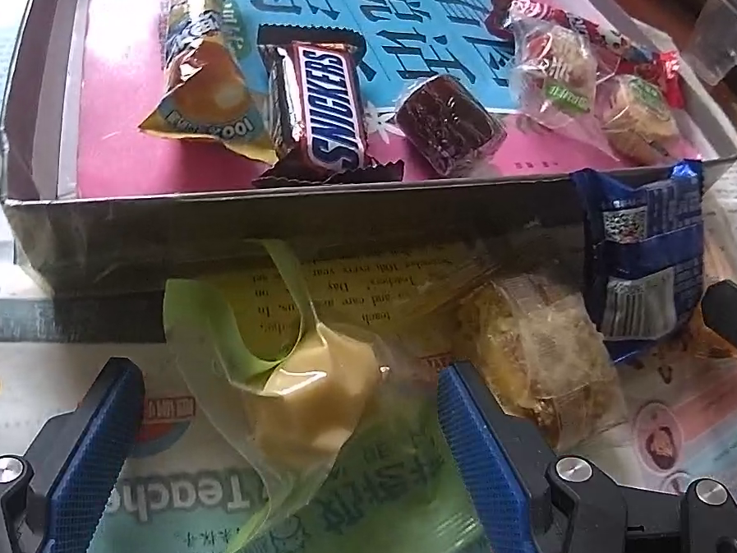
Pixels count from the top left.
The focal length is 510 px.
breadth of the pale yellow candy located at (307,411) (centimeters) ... 2.1
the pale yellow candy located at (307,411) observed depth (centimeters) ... 9.7
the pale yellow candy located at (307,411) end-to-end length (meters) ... 0.032
